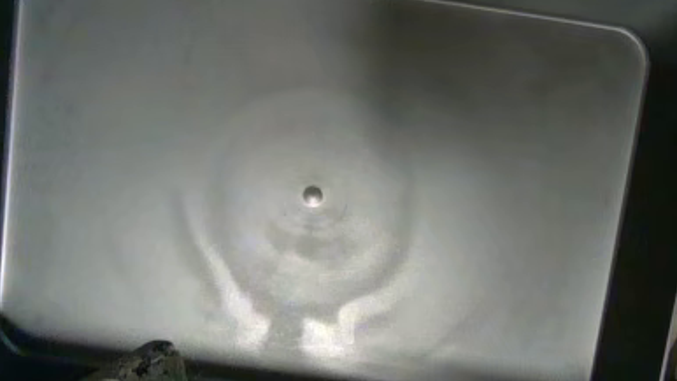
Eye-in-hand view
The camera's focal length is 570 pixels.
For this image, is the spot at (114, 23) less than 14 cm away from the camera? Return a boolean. false
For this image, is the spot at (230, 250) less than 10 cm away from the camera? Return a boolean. false
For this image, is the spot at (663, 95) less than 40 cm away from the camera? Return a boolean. true
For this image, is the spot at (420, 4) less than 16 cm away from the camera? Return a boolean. false
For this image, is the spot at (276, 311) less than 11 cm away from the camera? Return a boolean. false
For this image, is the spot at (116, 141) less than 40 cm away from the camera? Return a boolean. true
